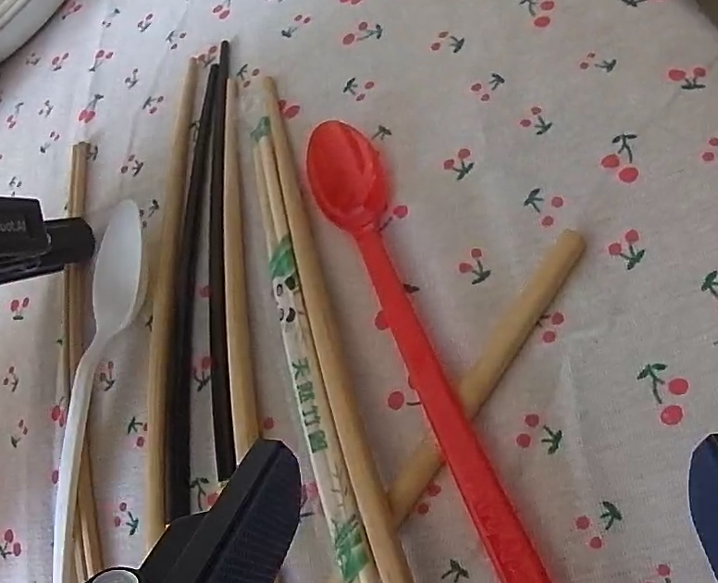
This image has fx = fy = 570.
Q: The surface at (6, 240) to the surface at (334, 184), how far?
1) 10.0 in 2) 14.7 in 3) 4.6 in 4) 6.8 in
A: 3) 4.6 in
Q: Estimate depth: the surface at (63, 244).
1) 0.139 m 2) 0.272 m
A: 2) 0.272 m
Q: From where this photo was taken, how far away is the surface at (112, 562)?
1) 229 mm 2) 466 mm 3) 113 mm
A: 1) 229 mm
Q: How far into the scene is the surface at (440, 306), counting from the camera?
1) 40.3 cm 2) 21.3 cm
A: 2) 21.3 cm
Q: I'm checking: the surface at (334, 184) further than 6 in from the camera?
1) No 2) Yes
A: 2) Yes
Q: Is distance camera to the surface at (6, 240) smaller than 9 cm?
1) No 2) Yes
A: 1) No
